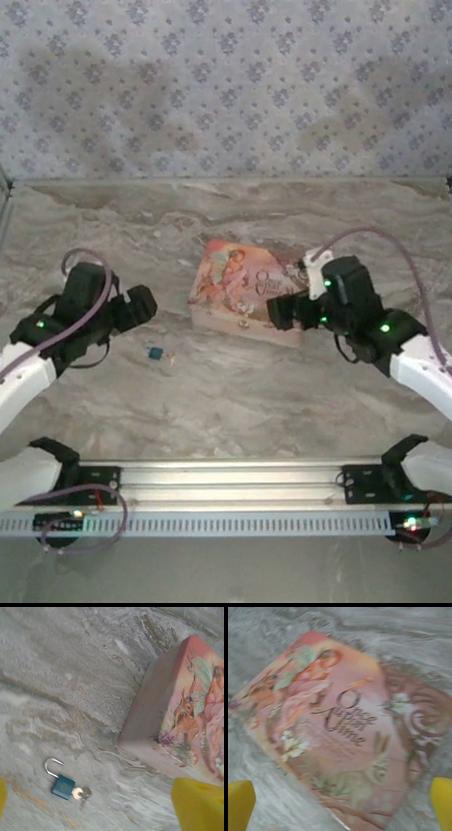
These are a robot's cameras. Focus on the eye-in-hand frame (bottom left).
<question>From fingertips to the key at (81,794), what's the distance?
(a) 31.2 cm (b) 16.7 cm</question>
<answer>b</answer>
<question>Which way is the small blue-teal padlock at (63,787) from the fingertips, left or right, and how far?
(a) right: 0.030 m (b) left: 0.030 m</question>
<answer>b</answer>
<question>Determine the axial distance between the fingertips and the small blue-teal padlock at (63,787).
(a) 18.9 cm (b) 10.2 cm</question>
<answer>b</answer>
